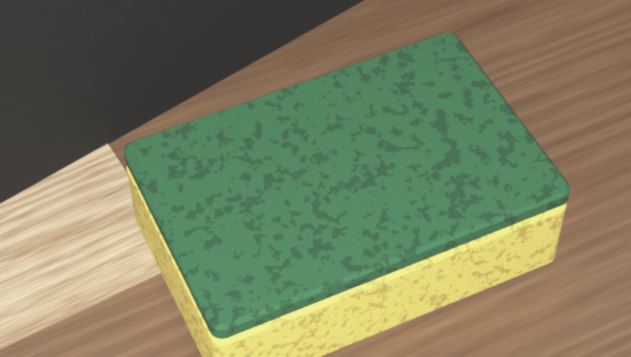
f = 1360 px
Report the depth value at the point at <274, 335>. In millimetres, please.
349 mm
I want to know how far the sponge at pixel <345, 204> is from the camera. In millimetres, please.
360 mm
depth of the point at <319, 138>
In millimetres, please.
375 mm
Taking depth into account, what's the distance between the point at <417, 221> and the point at <143, 24> in millimetres?
102 mm
Q: distance between the sponge at pixel <345, 204> and the point at <274, 335> in millimetres?
40 mm
From the camera, how far is the point at <385, 7> in millimetres?
456 mm
